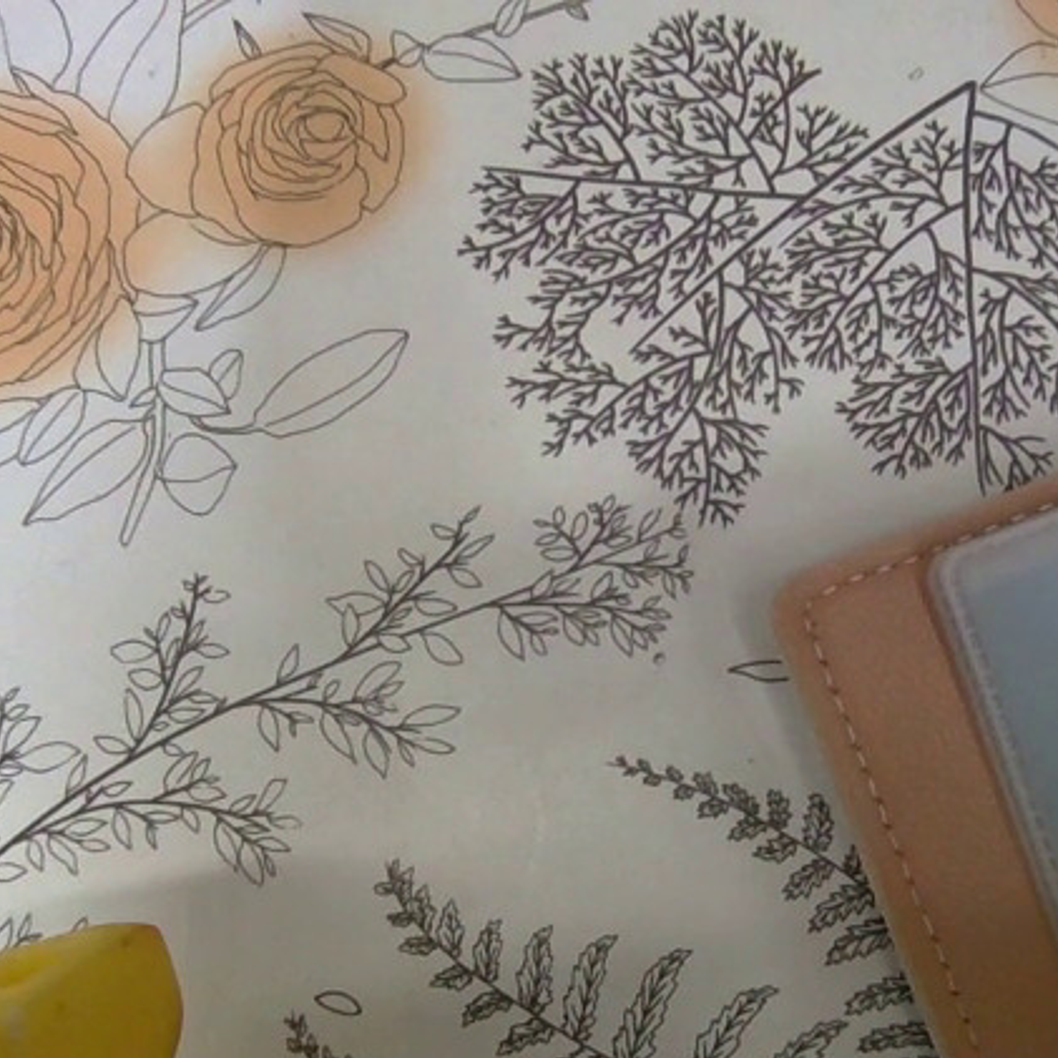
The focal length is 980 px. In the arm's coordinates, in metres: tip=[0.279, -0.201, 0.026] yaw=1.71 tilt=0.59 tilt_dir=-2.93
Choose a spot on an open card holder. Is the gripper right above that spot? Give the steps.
Open card holder: at (910, 830)
Spot straight below the gripper: (665, 938)
Gap right in the image ≈ 0.026 m
Gap up in the image ≈ 0.012 m
Image right, in the arm's axes = (cos(yaw), sin(yaw)) = (cos(1.71), sin(1.71)) = (-0.139, 0.990)
Image up, in the arm's axes = (-sin(yaw), cos(yaw)) = (-0.990, -0.139)
Move = gap right × image right + gap up × image up = 0.026 × (-0.139, 0.990) + 0.012 × (-0.990, -0.139) = (-0.015, 0.024) m
Target = tip + move = (0.279, -0.201) + (-0.015, 0.024) = (0.264, -0.177) m
Distance to move = √((-0.015)² + 0.024²) = 0.028 m
Lined up (within 0.02 m)? 0.028 ≥ 0.02, so no
